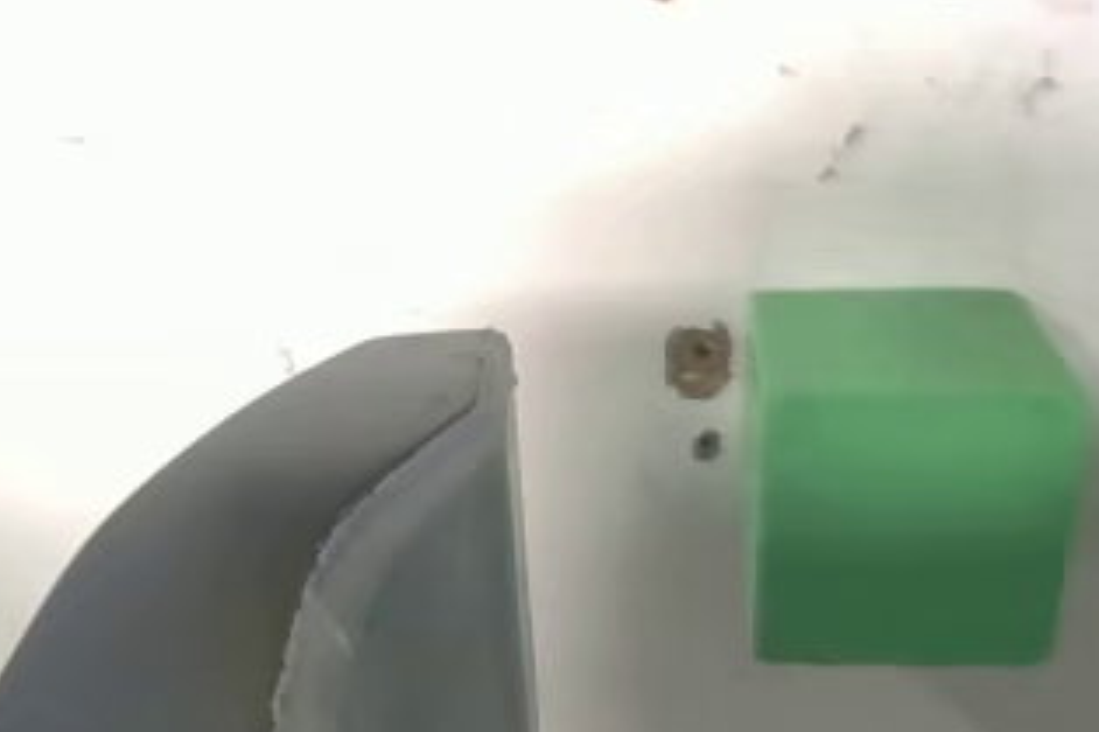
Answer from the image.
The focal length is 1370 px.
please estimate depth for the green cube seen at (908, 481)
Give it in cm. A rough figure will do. 17 centimetres
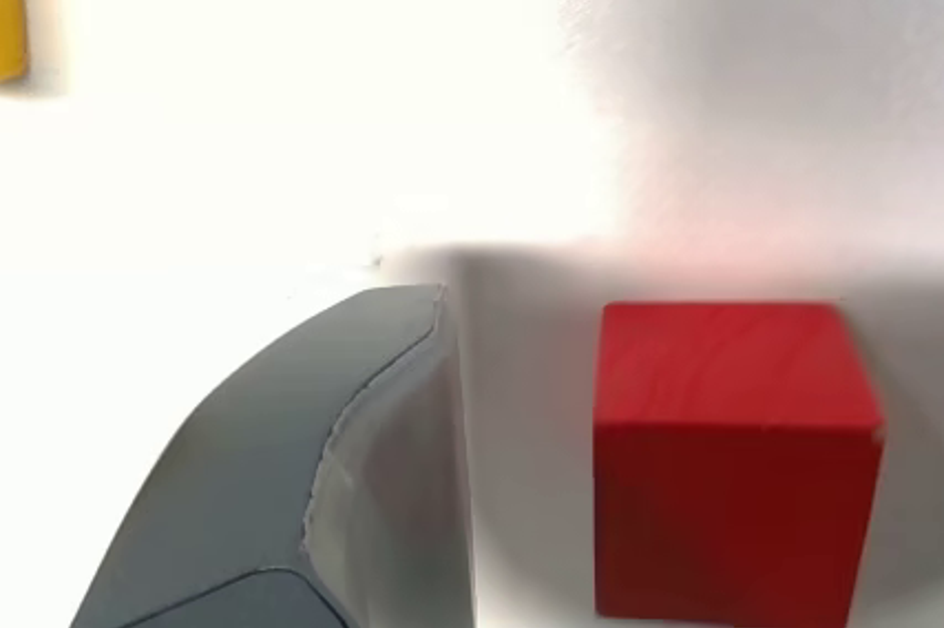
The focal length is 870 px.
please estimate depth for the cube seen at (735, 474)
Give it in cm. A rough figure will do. 12 centimetres
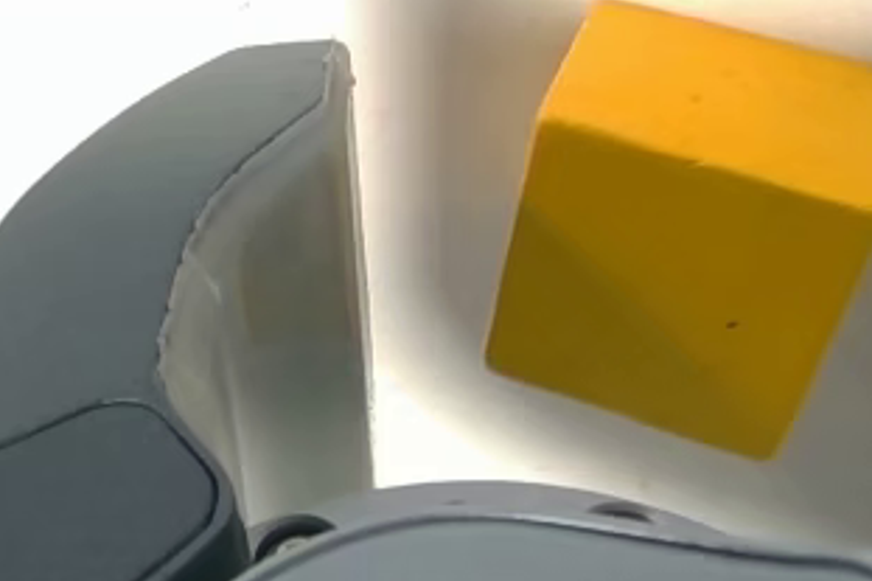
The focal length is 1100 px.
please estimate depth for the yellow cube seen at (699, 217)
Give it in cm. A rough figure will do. 13 centimetres
